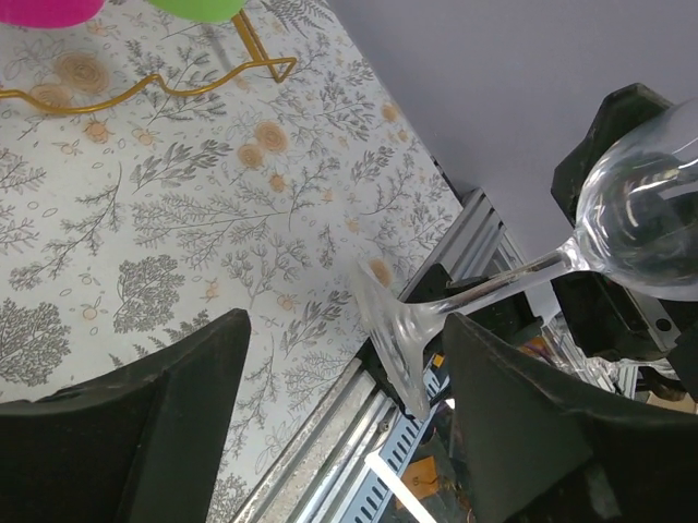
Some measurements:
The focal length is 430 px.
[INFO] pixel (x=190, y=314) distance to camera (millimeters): 366
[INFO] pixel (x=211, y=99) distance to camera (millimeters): 438
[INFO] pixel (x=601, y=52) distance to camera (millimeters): 531
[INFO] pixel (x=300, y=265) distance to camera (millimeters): 453
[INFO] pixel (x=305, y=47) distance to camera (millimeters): 550
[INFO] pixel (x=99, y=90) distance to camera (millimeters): 367
